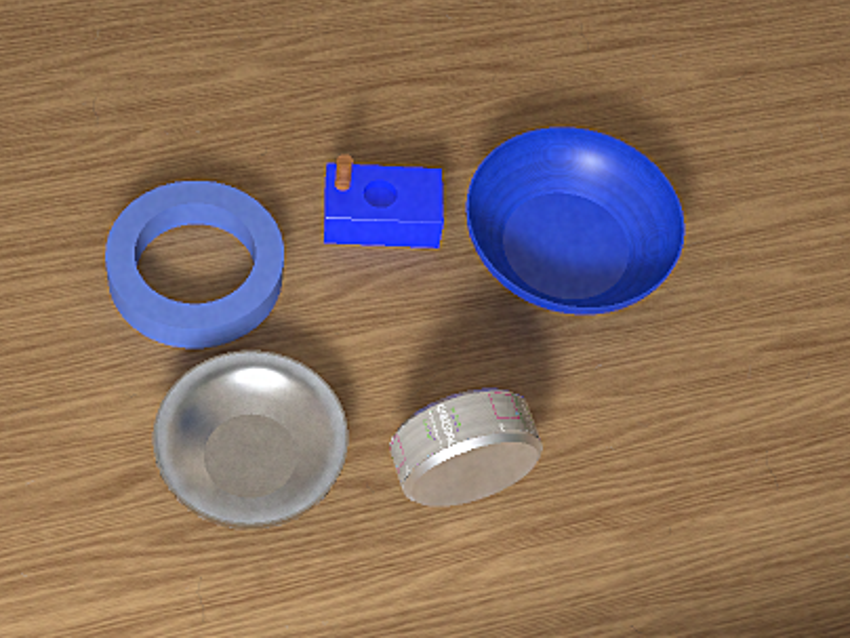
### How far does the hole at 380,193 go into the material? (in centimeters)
0.7

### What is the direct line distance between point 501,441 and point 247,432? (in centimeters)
16.7

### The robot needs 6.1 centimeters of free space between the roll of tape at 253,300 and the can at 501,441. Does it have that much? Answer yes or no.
yes

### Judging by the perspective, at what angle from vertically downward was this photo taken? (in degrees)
31

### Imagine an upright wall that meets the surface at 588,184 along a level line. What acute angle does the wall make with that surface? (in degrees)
53

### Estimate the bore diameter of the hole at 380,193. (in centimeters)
2.2

